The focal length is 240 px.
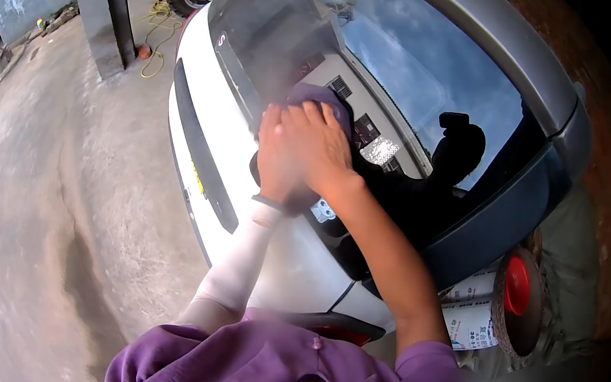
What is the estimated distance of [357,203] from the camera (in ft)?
1.001

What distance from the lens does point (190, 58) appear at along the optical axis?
577 mm

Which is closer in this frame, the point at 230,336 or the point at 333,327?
the point at 230,336

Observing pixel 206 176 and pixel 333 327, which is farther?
pixel 206 176

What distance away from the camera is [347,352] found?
257 millimetres

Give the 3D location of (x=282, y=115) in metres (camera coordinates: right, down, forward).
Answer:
(-0.035, -0.122, 0.377)

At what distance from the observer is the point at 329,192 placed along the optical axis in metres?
0.320

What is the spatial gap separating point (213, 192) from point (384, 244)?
38.5 centimetres

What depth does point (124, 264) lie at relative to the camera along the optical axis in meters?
1.135

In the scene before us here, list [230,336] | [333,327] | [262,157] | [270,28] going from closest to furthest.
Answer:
[230,336] → [262,157] → [333,327] → [270,28]

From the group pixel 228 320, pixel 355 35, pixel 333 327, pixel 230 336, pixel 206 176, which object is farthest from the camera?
pixel 355 35

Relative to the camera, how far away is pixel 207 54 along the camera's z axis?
53.9cm

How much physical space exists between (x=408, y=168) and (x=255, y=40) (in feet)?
3.727

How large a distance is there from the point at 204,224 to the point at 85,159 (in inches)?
54.78

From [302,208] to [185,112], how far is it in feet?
1.324

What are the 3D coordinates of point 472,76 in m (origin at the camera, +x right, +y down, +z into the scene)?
(0.789, -0.540, 0.833)

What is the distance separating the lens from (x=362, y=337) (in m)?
0.456

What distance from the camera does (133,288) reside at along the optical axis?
3.577ft

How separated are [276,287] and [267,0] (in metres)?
0.919

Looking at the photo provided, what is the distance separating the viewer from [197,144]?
1.744 feet

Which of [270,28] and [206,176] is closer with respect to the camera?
[206,176]

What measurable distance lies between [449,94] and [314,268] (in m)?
0.962

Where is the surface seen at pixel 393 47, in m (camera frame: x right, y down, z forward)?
(0.397, -0.630, 0.877)
